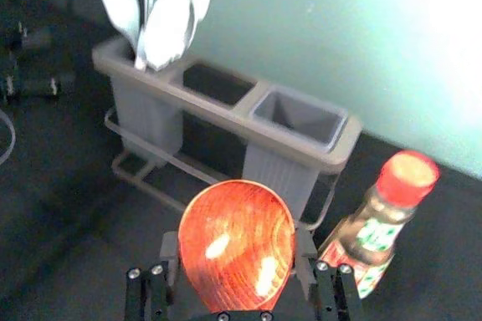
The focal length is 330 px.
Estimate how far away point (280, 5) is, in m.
0.775
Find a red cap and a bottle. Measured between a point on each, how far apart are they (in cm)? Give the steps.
Red cap: pixel (408, 177), depth ≈ 21.4 cm
Bottle: pixel (360, 242), depth ≈ 26.1 cm
Difference in the image plane ≈ 6.1 cm
Depth difference = 26.1 - 21.4 = 4.7 cm
Total distance = √(difference in the image plane² + depth difference²) = √(6.1² + 4.7²) = 7.7 cm
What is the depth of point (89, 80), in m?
0.536
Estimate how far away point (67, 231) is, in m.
0.345
